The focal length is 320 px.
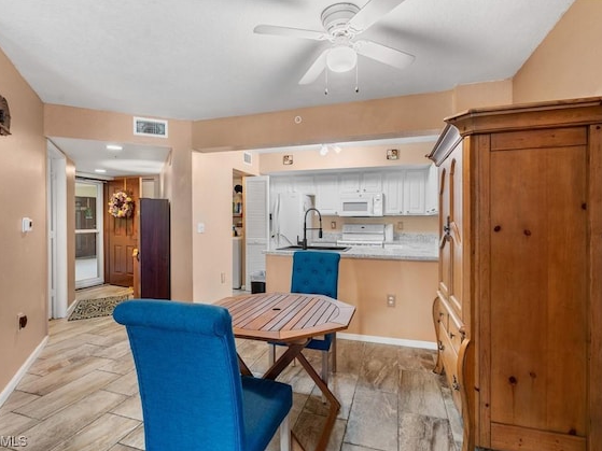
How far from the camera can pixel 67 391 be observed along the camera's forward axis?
2.38 m

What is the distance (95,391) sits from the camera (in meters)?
2.38

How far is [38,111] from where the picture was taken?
309cm

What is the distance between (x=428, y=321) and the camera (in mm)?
3278

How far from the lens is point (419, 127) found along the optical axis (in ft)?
10.0

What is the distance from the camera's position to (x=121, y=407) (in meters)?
2.18

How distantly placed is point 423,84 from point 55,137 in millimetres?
3769

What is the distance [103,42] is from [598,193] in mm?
2969

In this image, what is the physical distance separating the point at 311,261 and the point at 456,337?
1.27 m

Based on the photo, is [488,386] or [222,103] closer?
[488,386]

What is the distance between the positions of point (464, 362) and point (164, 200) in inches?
147

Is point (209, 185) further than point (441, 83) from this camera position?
Yes

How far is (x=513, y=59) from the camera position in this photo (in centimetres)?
240

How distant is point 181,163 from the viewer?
385cm

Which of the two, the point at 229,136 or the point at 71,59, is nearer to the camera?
the point at 71,59

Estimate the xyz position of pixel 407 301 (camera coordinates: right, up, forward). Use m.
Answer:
(1.12, -0.80, 3.34)

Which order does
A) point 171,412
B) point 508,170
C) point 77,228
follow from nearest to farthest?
point 171,412
point 508,170
point 77,228

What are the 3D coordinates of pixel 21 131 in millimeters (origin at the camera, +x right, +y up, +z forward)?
(-2383, 797, 2650)

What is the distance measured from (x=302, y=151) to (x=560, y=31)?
12.4ft

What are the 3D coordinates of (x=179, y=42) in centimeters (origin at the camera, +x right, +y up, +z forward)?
(-84, 126, 215)

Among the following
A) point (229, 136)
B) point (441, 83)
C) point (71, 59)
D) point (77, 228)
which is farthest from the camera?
point (77, 228)

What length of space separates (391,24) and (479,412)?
7.39ft

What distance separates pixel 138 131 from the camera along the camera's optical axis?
3.66m
